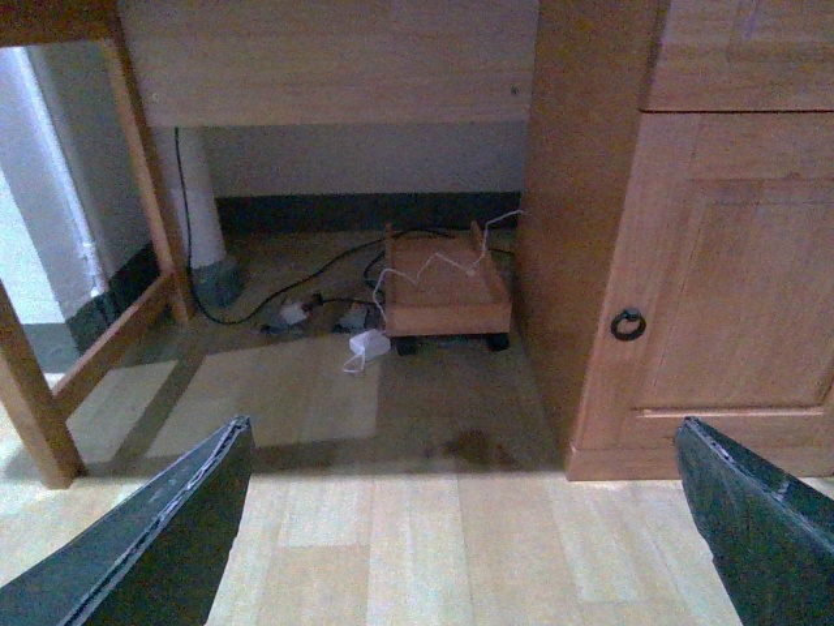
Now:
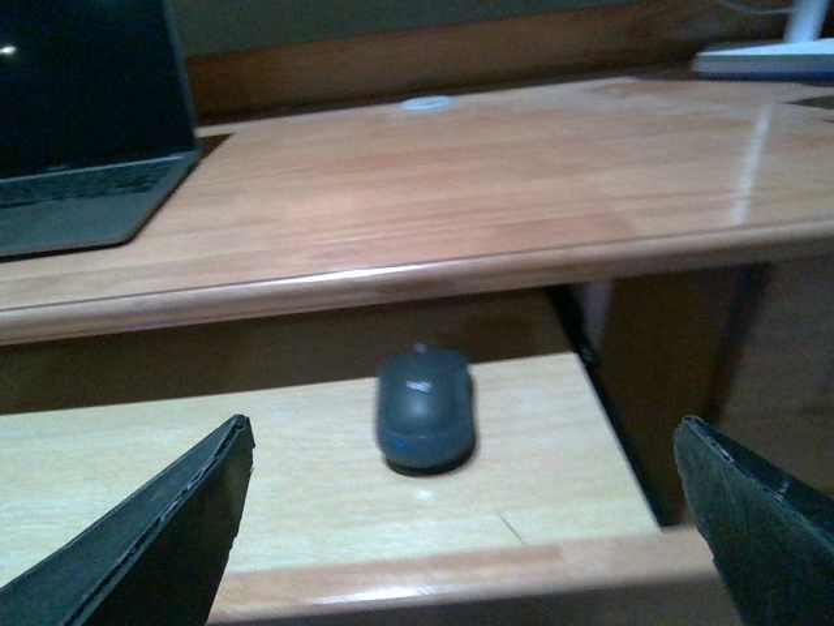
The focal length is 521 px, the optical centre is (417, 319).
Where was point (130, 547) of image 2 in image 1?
on the gripper
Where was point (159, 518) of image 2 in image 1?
on the gripper
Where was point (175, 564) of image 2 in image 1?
on the gripper
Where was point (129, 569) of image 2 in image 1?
on the gripper
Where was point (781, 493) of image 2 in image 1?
on the gripper
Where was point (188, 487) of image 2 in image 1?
on the gripper
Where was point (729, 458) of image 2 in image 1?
on the gripper
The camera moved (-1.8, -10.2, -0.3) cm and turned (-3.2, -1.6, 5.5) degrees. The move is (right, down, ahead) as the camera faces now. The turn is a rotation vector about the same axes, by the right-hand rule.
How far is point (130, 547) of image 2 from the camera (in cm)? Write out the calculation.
Same point in image 1: it moves with the camera, so can't triangulate
Depth ~ 6.6 cm
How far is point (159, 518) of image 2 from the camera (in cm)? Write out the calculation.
Same point in image 1: it moves with the camera, so can't triangulate
Depth ~ 7.1 cm
